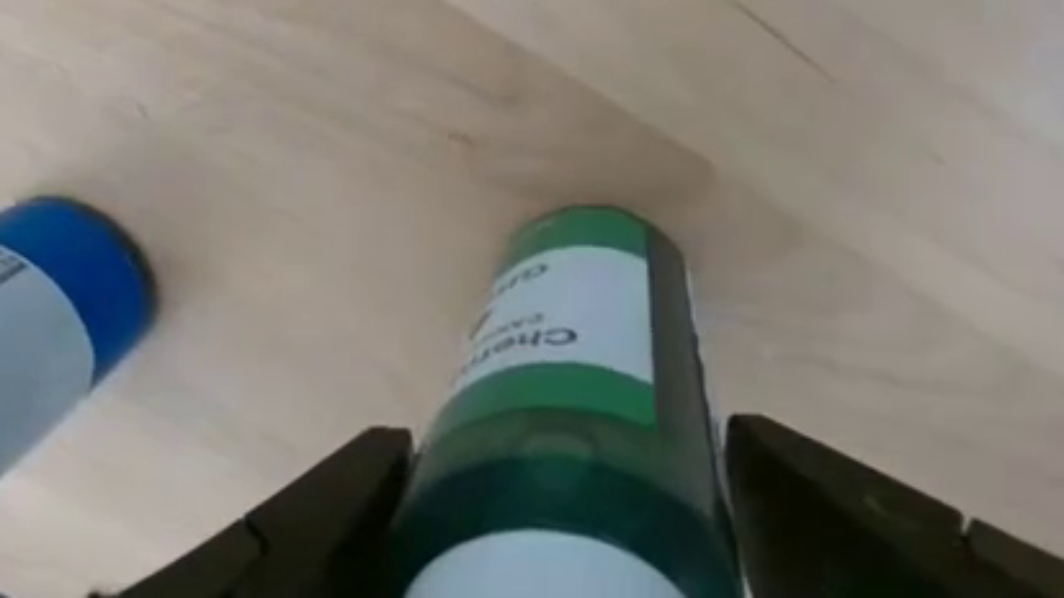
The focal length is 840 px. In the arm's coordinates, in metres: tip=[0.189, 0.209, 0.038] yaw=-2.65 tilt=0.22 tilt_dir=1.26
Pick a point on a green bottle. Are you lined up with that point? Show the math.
Green bottle: at (573, 393)
Where the gripper would land: (593, 283)
Offset right in the image ≈ 0.000 m
Offset up in the image ≈ 0.019 m, ignoring height (the point only appears below the landing spot because of the viewpoint)
Image right, in the arm's axes = (cos(yaw), sin(yaw)) = (cos(-2.65), sin(-2.65)) = (-0.882, -0.472)
Image up, in the arm's axes = (-sin(yaw), cos(yaw)) = (0.472, -0.882)
Move = offset right × image right + offset up × image up = 0.000 × (-0.882, -0.472) + 0.019 × (0.472, -0.882) = (0.009, -0.017) m
New position = tip + move = (0.189, 0.209) + (0.009, -0.017) = (0.198, 0.192) m
Distance to move = √(0.009² + (-0.017)²) = 0.019 m
Lined up (within 0.02 m)? 0.019 < 0.02, so yes
